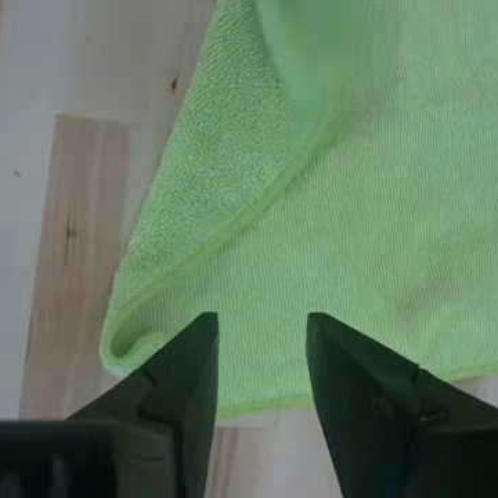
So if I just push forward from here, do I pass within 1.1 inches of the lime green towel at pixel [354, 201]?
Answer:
No.
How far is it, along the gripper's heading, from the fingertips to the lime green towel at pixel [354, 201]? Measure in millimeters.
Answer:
153 millimeters.
